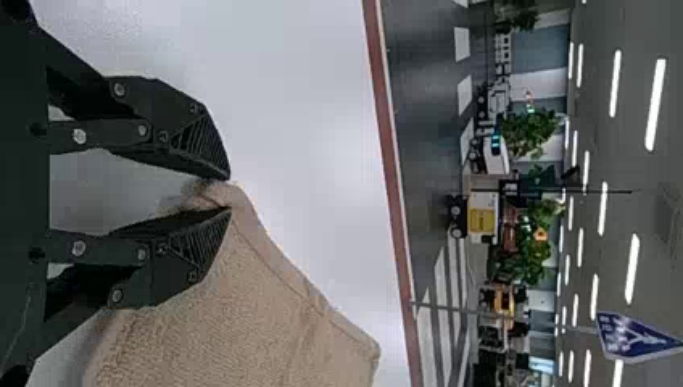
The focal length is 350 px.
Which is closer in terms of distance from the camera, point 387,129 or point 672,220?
point 387,129

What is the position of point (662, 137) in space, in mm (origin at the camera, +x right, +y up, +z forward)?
(4274, 721, 4597)

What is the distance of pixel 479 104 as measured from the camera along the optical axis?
8871mm

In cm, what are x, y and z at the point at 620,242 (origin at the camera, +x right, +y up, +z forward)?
(515.1, -93.5, 636.6)

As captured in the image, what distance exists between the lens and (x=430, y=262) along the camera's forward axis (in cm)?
432.0

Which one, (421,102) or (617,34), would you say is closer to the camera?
(421,102)

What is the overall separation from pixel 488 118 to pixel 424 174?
218.88 inches

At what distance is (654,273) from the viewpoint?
480.8cm

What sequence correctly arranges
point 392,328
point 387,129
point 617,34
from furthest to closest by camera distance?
point 617,34 > point 387,129 > point 392,328

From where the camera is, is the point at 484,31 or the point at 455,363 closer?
the point at 455,363

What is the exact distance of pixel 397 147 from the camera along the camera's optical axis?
315.8cm

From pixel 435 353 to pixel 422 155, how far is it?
100.42 inches

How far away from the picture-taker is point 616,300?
21.576 ft

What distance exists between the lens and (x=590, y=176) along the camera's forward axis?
355.23 inches

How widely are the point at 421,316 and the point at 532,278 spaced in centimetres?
743.5

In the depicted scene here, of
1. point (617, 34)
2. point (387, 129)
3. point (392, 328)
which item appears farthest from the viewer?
point (617, 34)

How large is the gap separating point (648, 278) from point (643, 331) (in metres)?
3.270

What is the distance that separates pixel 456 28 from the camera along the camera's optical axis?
6.011 m

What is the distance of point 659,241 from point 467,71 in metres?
4.378

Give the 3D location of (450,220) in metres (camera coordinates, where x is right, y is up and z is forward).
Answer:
(1.697, -0.439, 5.454)

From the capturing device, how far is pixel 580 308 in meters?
9.181

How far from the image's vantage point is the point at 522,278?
384.13 inches

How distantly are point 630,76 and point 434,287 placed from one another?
5206 mm
